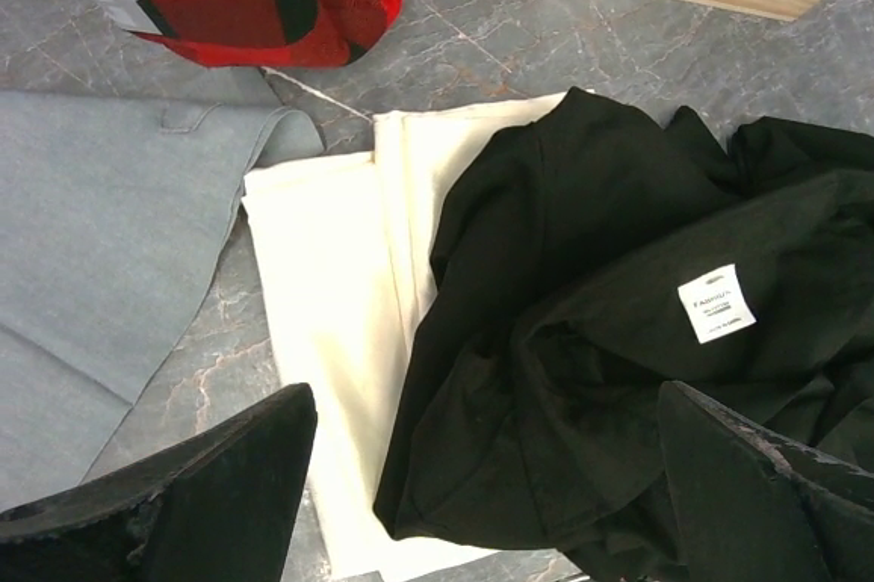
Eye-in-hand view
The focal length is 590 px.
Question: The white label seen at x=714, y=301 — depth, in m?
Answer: Roughly 0.292 metres.

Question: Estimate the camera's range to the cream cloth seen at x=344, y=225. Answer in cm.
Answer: Roughly 32.0 centimetres.

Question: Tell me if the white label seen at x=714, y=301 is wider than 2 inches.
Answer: Nope.

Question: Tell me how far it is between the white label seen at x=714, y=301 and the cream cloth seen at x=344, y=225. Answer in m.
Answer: Roughly 0.197 metres.

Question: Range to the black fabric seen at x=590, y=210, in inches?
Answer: Roughly 11.6 inches.

